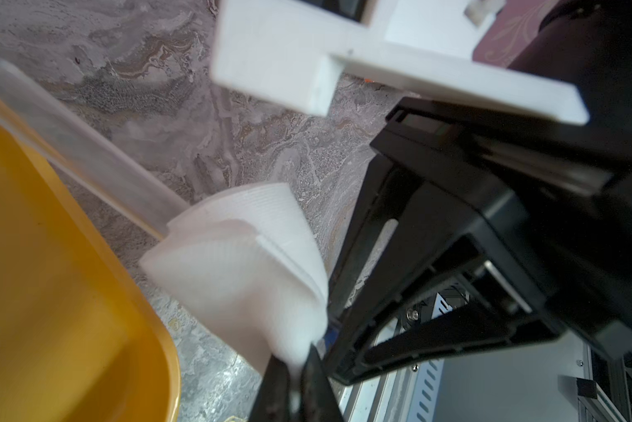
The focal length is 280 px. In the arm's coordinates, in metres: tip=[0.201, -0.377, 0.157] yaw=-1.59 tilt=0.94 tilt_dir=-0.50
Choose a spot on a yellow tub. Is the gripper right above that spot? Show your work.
Yellow tub: at (29, 300)
Spot straight below the gripper: (192, 327)
Offset right in the picture ≈ -0.096 m
Offset up in the picture ≈ 0.018 m
Picture right, in the arm's axes = (cos(yaw), sin(yaw)) = (cos(-1.59), sin(-1.59)) = (-0.019, -1.000)
Picture up, in the arm's axes = (-sin(yaw), cos(yaw)) = (1.000, -0.019)
Move = offset right × picture right + offset up × picture up = -0.096 × (-0.019, -1.000) + 0.018 × (1.000, -0.019) = (0.020, 0.096) m
Target = tip + move = (0.201, -0.377) + (0.020, 0.096) = (0.221, -0.281) m
Distance to move = √(0.020² + 0.096²) = 0.098 m
Lined up (within 0.02 m)? 0.098 ≥ 0.02, so no
